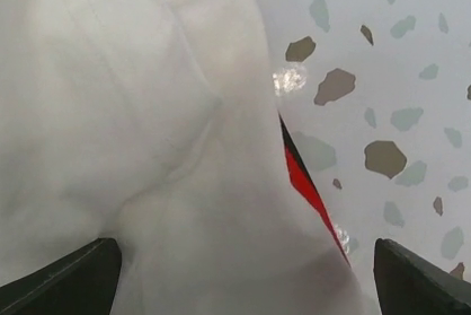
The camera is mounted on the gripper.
<question>After a 8 centimeters push forward along its pointing axis, is the end effector still shy of the cloth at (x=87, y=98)? Answer in JSON.</question>
<answer>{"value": false}</answer>
<question>Is the cloth sitting left or right of the fingertips? Answer in JSON.</question>
<answer>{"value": "left"}</answer>
